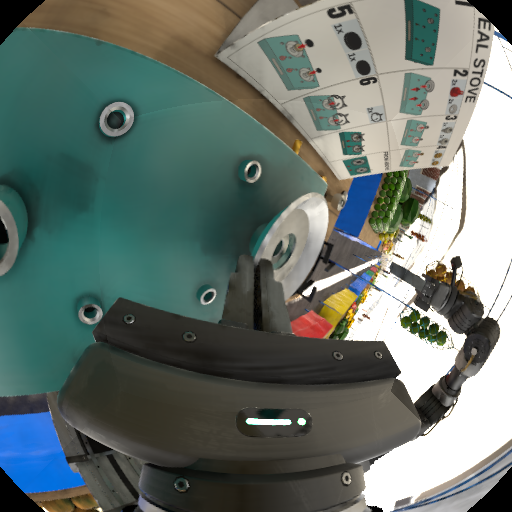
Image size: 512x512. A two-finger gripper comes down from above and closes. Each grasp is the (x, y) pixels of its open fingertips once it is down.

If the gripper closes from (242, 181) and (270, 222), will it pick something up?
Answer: No

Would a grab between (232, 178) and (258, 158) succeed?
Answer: Yes

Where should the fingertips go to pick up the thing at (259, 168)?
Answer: [[241, 193], [254, 147]]

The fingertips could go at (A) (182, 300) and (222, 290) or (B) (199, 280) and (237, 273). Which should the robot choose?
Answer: A

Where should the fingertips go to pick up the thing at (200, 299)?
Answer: [[190, 307], [218, 278]]

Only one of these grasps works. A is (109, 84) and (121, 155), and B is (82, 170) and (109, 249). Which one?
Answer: A

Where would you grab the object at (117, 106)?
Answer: [[92, 96], [138, 145]]

